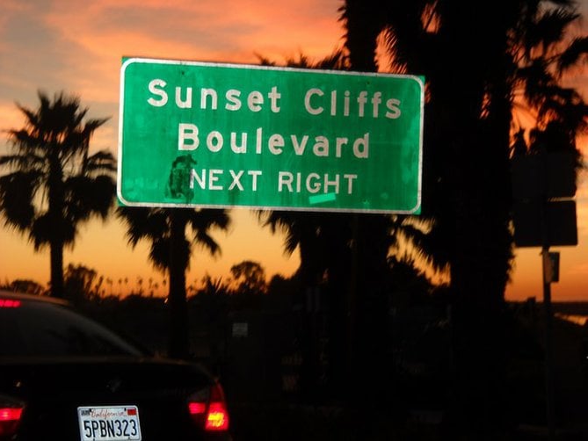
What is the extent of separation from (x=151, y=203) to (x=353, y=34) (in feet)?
31.6

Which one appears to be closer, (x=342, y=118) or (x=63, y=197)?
(x=342, y=118)

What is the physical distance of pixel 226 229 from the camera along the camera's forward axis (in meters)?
39.4

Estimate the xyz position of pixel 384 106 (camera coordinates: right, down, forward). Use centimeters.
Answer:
(96, -121, 1342)

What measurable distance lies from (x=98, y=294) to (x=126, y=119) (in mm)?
67024

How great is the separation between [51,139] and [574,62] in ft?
79.3

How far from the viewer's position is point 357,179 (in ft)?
44.0

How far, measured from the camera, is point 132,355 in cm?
753

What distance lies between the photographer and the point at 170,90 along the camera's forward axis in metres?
12.9

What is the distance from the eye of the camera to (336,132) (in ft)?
43.7

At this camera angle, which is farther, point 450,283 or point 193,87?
point 450,283

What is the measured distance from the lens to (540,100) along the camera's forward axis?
18.9m

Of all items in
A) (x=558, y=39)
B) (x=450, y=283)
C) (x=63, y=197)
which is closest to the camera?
(x=450, y=283)

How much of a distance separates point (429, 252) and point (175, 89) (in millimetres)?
20037

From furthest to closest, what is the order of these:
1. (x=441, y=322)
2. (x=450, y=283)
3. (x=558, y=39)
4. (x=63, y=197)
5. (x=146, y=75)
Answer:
(x=63, y=197), (x=441, y=322), (x=558, y=39), (x=450, y=283), (x=146, y=75)

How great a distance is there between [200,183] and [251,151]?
641 mm

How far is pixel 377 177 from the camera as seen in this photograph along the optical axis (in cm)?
1350

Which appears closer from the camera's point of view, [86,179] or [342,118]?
[342,118]

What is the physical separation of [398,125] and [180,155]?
2355 mm

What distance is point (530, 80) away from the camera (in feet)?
60.4

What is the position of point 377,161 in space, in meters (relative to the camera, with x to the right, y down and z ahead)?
(0.89, -0.63, 13.50)

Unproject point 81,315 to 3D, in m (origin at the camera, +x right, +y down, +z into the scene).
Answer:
(-1.32, 0.59, 7.84)

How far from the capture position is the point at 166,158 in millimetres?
12945
